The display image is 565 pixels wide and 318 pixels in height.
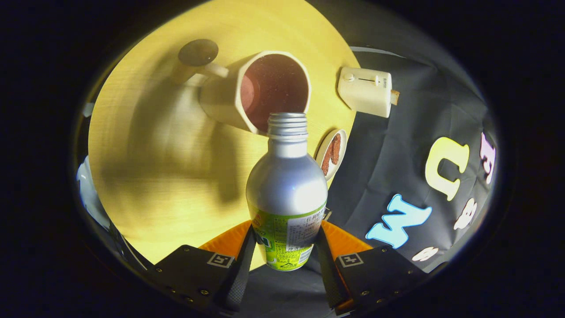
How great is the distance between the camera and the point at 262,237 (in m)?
0.110

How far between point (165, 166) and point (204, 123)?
0.094 meters

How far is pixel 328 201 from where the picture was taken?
0.754 m

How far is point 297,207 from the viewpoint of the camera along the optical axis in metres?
0.087

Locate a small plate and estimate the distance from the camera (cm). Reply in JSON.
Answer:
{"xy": [331, 153], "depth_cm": 47.5}

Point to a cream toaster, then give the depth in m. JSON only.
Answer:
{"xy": [365, 91], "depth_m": 0.301}

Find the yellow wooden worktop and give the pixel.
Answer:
(150,146)

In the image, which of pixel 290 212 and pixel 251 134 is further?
pixel 251 134

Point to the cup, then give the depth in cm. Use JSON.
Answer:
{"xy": [260, 91], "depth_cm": 19.0}

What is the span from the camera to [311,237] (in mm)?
112

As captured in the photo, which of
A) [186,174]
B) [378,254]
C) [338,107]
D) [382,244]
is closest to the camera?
[378,254]

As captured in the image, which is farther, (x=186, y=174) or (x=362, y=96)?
(x=362, y=96)

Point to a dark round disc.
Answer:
(198,52)

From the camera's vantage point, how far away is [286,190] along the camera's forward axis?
8.6 cm

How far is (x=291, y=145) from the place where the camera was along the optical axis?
9.2cm

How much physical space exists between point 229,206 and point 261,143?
160 millimetres

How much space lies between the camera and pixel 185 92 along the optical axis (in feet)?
0.451

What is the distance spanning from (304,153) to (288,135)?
0.019 metres

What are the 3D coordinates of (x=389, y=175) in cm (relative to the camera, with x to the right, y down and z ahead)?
(50.4, 6.0, 57.2)

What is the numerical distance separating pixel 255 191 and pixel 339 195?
71.6cm

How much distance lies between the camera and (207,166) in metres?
0.208

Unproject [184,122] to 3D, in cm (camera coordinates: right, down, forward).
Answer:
(-14.1, -6.7, 15.7)

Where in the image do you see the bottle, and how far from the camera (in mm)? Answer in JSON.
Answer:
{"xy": [287, 194], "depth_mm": 86}
